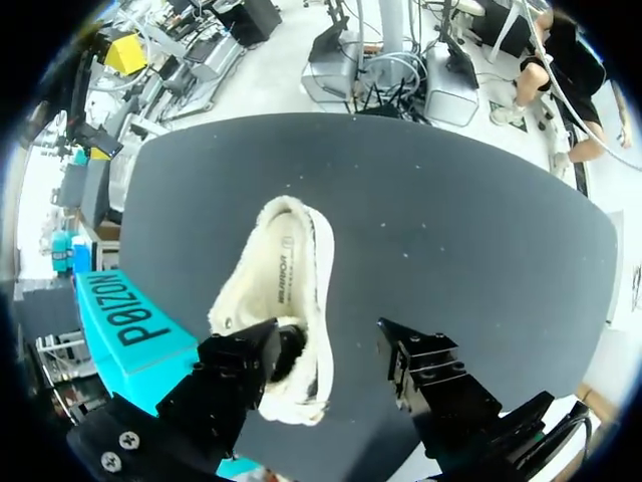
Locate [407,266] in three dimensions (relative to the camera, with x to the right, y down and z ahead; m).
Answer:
(0.084, 0.020, 0.211)

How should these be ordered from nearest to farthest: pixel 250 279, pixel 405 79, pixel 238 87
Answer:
1. pixel 250 279
2. pixel 405 79
3. pixel 238 87

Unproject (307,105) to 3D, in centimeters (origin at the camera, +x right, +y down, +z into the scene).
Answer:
(-11.5, -81.4, 102.7)

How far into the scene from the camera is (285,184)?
0.809ft

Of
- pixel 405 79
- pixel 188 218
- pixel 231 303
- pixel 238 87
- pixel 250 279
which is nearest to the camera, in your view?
pixel 231 303

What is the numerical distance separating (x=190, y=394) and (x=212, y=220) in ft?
0.895

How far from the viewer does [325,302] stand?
0.230m

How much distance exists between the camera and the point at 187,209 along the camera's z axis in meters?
0.292

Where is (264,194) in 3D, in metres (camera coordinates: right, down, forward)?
(-0.079, -0.066, 0.254)

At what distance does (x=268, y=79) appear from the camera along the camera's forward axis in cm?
111.8

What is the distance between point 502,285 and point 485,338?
6.6 centimetres

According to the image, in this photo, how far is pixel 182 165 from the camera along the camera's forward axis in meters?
0.303

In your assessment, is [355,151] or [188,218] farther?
[188,218]

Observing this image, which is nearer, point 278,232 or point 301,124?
point 278,232

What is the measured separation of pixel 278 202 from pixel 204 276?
0.182 meters

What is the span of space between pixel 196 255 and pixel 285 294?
0.587 feet

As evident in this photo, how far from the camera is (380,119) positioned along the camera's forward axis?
220mm

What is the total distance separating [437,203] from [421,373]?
0.614 ft

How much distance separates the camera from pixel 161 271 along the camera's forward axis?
312 mm

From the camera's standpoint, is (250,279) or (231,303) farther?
(250,279)

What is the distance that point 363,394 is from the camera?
218 mm

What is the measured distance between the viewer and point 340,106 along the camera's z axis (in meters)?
0.882

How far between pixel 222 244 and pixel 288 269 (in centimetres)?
12.4
